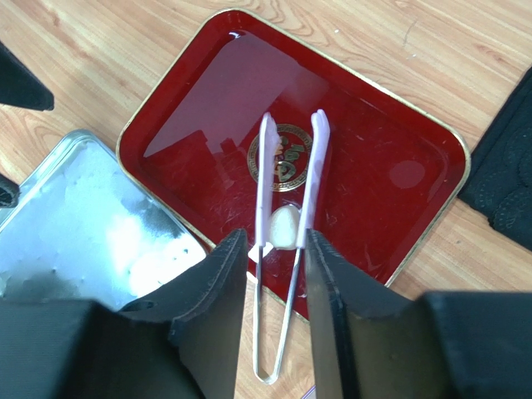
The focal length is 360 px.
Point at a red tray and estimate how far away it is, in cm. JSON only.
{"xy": [246, 71], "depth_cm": 30.3}
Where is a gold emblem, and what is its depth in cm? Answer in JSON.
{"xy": [295, 140], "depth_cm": 28.4}
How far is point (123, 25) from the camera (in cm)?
34.0
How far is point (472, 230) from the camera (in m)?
0.249
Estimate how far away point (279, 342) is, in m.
0.262
